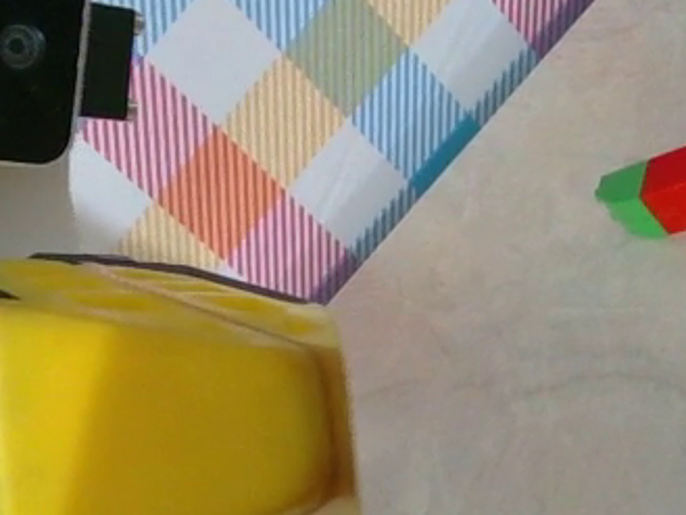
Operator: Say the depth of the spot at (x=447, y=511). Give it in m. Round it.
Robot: That's 0.45m.
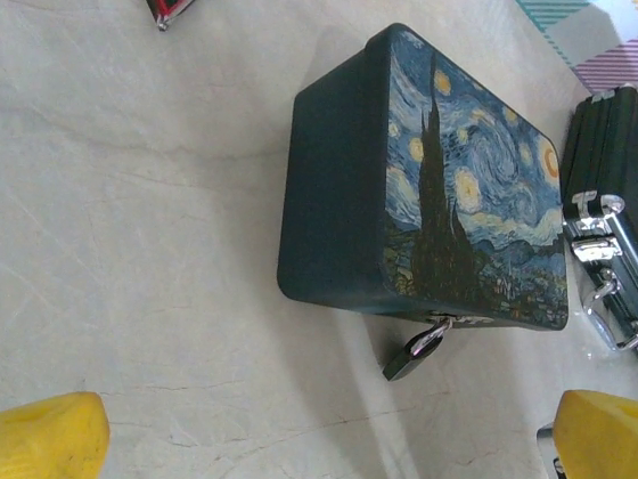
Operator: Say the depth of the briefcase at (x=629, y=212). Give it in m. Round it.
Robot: That's 0.42m.
